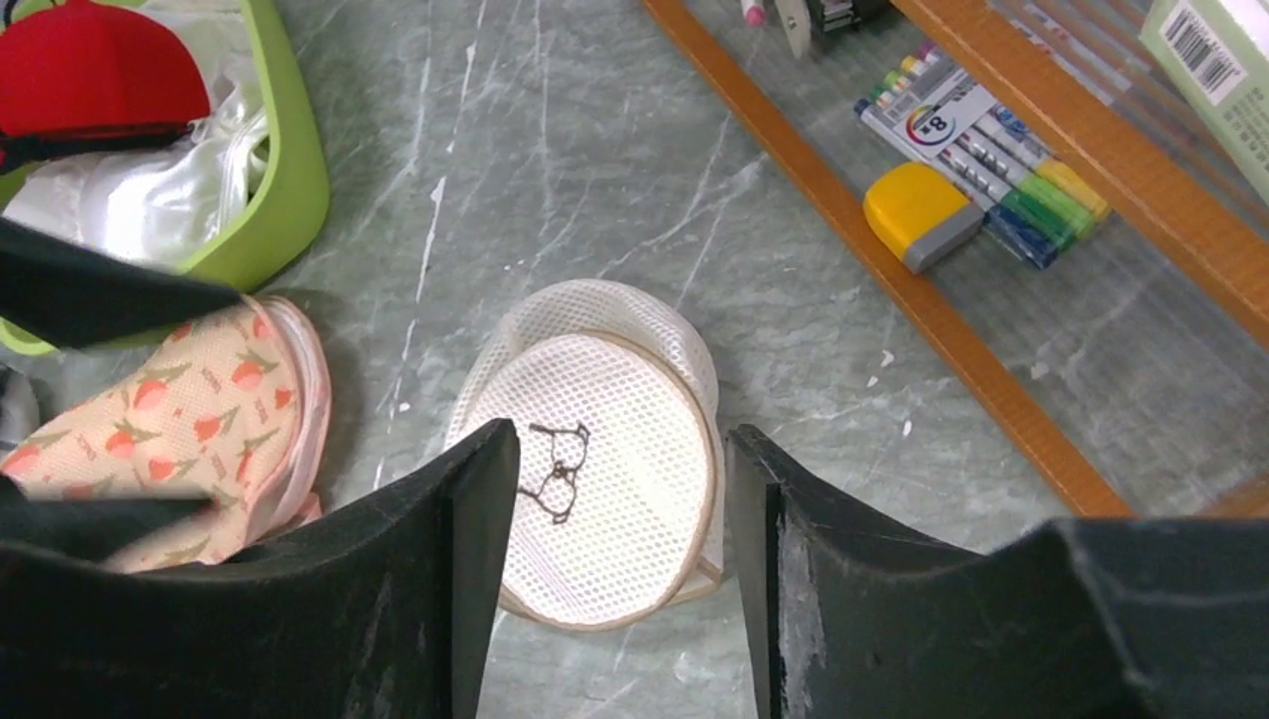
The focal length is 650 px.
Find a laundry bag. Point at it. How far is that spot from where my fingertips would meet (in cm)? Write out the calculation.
Where the fingertips would meet: at (621, 438), depth ~ 14.9 cm
Laundry bag: at (593, 370), depth ~ 35.7 cm
Ahead = object depth - fingertip depth = 35.7 - 14.9 = 20.8 cm
Right of the fingertips ~ -2.3 cm
Down from the fingertips ~ -1.1 cm
Distance = sqrt(ahead**2 + right**2 + down**2) = sqrt(20.8**2 + (-2.3)**2 + (-1.1)**2) = 21.0 cm
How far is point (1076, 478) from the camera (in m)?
0.31
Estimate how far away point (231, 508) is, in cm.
44.0
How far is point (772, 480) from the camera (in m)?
0.10
